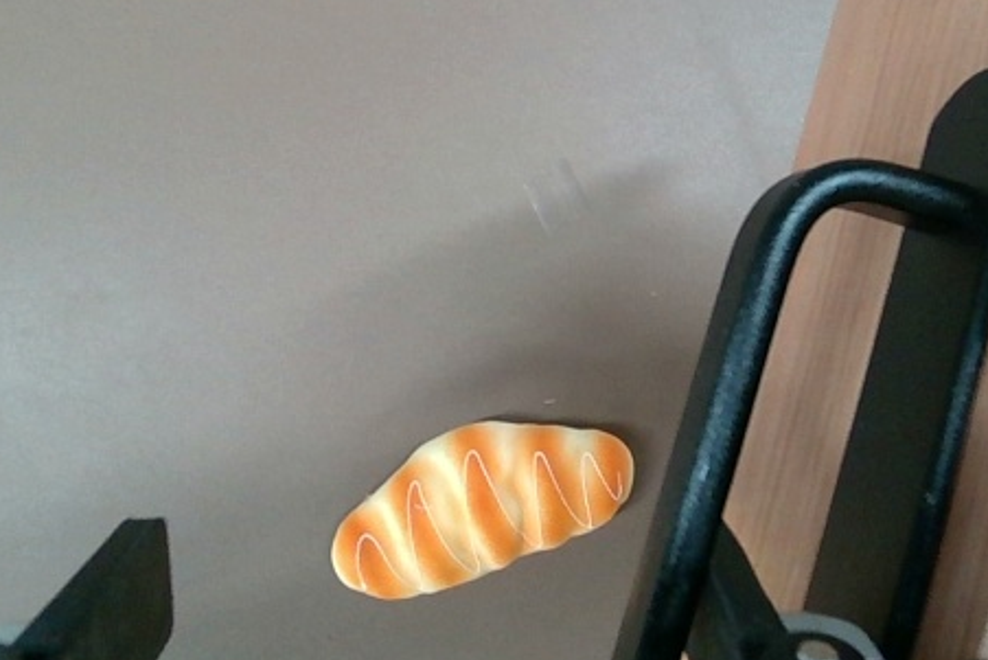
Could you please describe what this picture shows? An orange and cream striped bread roll with a white zigzag line on top lies on a plain greyish-brown surface, with a black bar and a wood-grain surface to the right and dark gripper parts at the edges.
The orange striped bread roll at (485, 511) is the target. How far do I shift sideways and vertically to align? Right: 1.6 cm, then down: 10.3 cm
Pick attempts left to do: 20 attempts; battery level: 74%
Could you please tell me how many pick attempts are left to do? There are 20 attempts left to do.
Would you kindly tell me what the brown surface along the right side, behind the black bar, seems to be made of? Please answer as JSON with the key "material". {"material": "wood or wood-grain laminate"}
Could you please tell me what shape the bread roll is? It is a long, rounded oval with slightly bumpy edges.
